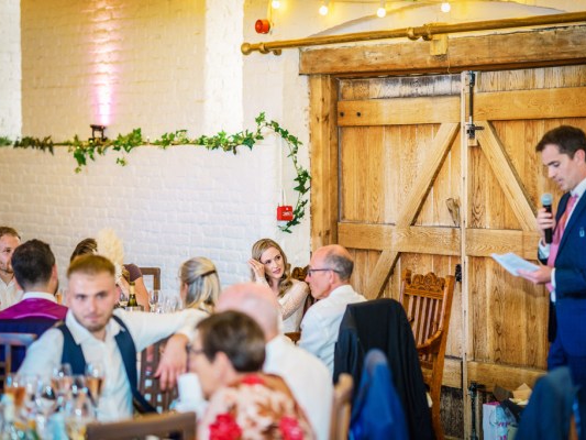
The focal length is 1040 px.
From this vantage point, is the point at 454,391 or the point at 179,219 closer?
the point at 454,391

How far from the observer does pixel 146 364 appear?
4286 mm

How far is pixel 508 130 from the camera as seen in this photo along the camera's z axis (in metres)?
6.25

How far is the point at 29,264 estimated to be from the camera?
15.1 feet

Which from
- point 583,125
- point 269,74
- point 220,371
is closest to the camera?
point 220,371

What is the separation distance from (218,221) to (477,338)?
2140 millimetres

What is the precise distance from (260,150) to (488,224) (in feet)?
5.73

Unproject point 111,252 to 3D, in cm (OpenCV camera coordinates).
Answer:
(-109, 19, 626)

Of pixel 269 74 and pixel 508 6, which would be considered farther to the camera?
pixel 269 74

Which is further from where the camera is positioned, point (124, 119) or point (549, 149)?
point (124, 119)

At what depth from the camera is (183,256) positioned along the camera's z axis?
25.7 feet

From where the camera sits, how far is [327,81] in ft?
23.0

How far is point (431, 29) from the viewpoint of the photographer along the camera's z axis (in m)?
6.20

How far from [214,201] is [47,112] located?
7.72 feet

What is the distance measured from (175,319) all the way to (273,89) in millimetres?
3074

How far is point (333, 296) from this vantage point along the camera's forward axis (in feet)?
17.0

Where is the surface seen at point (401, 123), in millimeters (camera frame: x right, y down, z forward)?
(701, -620, 6725)

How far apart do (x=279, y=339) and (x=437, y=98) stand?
130 inches

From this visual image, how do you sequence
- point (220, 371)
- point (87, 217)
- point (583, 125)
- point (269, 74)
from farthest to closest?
1. point (87, 217)
2. point (269, 74)
3. point (583, 125)
4. point (220, 371)

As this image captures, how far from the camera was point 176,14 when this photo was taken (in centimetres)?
800

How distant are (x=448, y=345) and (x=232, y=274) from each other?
170 centimetres

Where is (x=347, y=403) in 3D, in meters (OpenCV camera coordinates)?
(0.16, 0.54, 3.07)

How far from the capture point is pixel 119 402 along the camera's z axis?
158 inches
